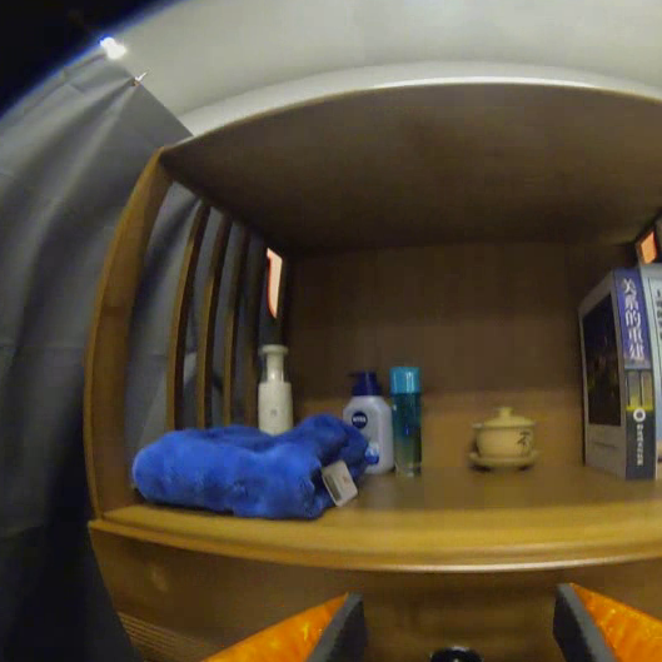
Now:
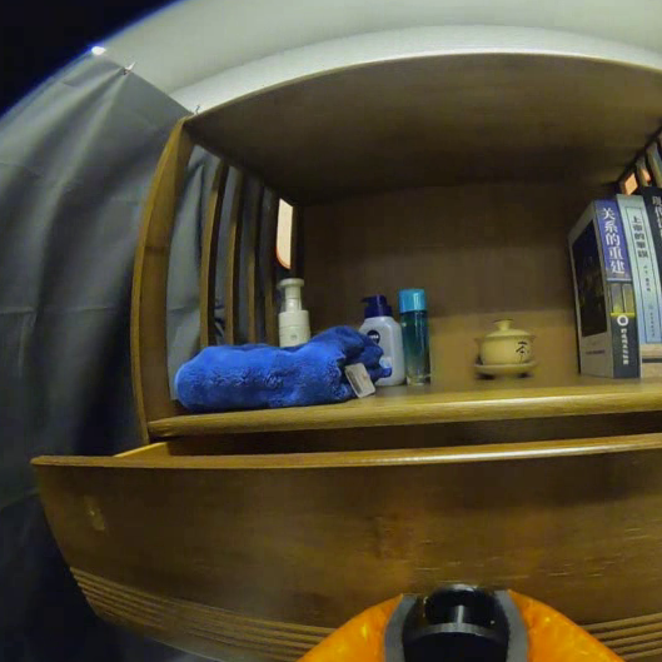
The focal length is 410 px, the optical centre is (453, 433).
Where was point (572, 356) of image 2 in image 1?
[577, 444]
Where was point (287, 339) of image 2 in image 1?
[266, 417]
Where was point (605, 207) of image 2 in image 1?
[625, 278]
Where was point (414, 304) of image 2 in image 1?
[407, 385]
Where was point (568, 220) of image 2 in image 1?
[581, 288]
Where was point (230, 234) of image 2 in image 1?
[207, 288]
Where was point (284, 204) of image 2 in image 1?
[272, 254]
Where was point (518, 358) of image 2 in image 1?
[519, 451]
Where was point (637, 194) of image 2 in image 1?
[660, 261]
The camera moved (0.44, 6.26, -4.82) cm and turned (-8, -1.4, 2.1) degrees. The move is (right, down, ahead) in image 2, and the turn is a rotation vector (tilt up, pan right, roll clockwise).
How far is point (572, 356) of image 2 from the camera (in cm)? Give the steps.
Match in image 1: (577, 444)
Lens distortion: too large to triangulate
Estimated depth ≈ 60.7 cm
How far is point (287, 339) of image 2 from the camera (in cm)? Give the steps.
Match in image 1: (266, 417)
Lens distortion: too large to triangulate
Estimated depth ≈ 53.7 cm
